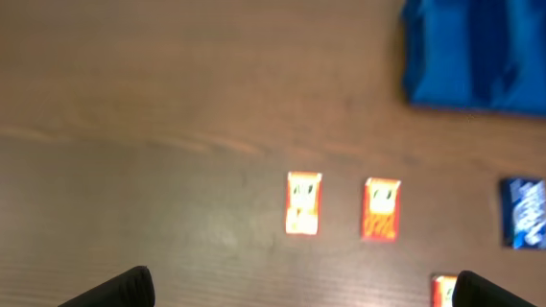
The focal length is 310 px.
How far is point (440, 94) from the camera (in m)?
0.351
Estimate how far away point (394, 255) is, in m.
0.334
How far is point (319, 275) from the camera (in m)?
0.328
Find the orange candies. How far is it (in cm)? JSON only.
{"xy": [303, 203], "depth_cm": 34.5}
